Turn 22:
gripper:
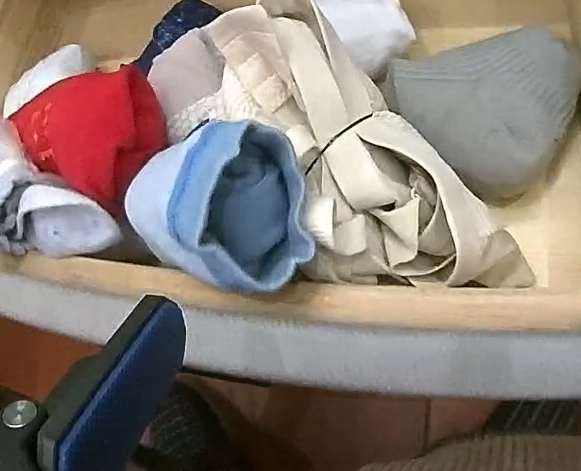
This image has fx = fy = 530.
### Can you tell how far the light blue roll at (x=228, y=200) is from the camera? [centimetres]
17.4

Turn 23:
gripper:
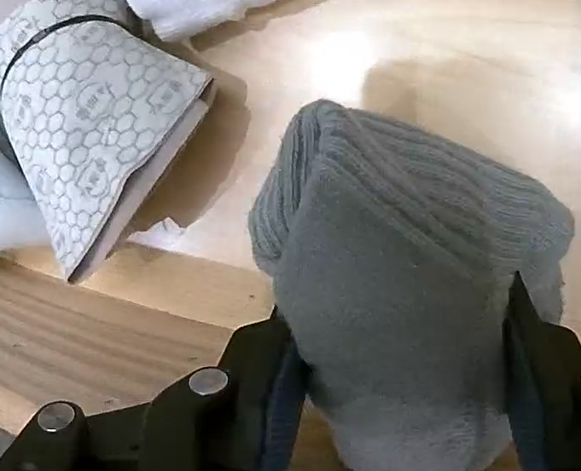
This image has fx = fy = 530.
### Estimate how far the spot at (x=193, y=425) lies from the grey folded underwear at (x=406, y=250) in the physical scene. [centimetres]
4.9

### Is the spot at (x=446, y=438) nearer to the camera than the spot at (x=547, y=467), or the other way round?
spot at (x=547, y=467)

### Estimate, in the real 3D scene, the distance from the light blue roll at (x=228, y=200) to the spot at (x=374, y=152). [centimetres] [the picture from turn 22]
6.5

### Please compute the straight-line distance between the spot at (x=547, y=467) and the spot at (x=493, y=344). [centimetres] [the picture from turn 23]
3.5

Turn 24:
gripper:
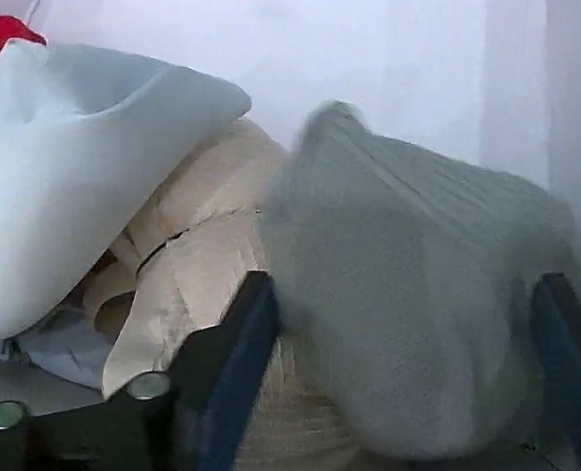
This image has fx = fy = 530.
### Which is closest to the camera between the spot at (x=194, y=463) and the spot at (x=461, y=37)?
spot at (x=194, y=463)

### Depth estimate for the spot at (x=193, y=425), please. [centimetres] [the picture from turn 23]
7.7

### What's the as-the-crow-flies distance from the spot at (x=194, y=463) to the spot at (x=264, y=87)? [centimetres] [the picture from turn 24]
19.1

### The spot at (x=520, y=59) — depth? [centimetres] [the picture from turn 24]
21.2

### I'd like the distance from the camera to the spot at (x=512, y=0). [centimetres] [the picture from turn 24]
21.8

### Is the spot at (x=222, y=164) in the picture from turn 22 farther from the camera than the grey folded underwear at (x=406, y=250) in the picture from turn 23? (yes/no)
yes

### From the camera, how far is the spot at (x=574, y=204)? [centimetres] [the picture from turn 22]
22.6

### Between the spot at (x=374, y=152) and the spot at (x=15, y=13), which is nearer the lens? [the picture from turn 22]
spot at (x=374, y=152)

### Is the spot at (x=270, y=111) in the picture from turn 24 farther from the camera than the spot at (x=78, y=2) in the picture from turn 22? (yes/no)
no

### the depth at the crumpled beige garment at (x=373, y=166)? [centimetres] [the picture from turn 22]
20.1

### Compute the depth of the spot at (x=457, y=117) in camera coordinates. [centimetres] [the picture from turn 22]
22.8

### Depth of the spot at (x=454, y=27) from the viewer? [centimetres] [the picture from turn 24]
22.2

